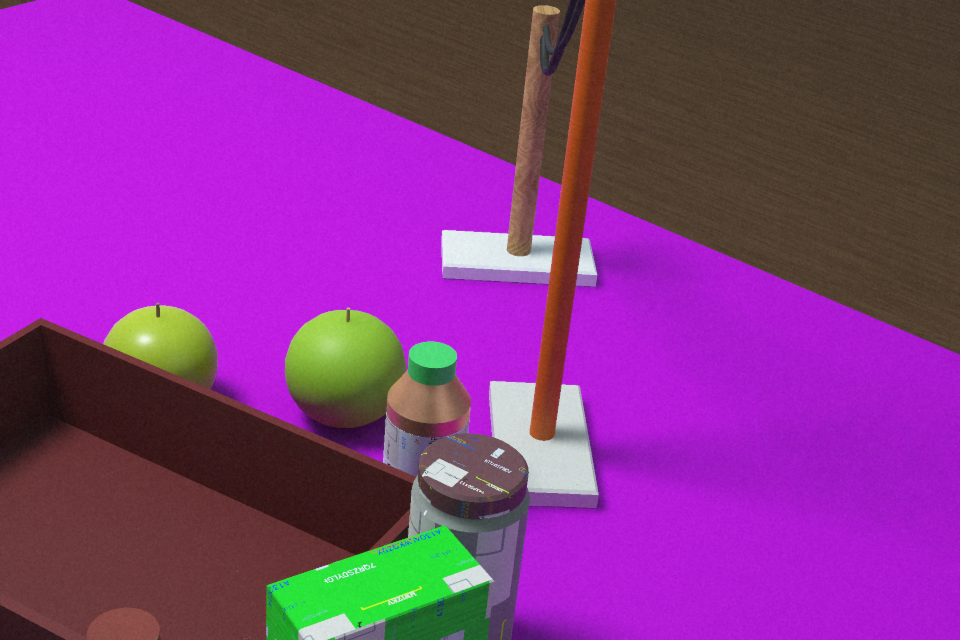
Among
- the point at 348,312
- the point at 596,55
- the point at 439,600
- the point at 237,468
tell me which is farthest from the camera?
the point at 348,312

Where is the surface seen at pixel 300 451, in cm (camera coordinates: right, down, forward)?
(-10.9, 8.0, 86.5)

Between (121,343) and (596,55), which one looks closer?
(596,55)

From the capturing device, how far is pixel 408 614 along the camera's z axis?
1.903 ft

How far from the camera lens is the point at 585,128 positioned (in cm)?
85.6

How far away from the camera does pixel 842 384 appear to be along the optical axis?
3.608 feet

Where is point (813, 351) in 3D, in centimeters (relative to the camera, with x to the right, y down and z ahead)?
(26.5, 2.5, 113.7)

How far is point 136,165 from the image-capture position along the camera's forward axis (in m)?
1.31

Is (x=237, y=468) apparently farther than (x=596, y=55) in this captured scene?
Yes

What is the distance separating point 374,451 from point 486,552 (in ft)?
0.79

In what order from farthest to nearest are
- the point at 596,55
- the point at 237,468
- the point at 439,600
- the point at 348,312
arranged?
the point at 348,312 → the point at 237,468 → the point at 596,55 → the point at 439,600

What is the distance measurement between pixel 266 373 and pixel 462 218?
0.987 feet

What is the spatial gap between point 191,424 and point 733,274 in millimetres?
529

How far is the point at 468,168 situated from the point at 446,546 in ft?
2.59

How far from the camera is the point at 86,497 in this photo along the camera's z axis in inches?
35.63

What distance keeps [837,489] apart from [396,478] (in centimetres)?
33.2

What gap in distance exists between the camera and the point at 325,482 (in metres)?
0.87

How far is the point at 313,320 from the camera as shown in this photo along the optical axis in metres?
0.98

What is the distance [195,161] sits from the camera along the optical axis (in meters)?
1.33

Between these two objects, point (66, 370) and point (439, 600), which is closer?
point (439, 600)

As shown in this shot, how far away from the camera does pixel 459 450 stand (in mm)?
768

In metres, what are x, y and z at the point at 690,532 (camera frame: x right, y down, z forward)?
(0.137, 0.139, 0.933)

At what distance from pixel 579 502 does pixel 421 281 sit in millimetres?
304
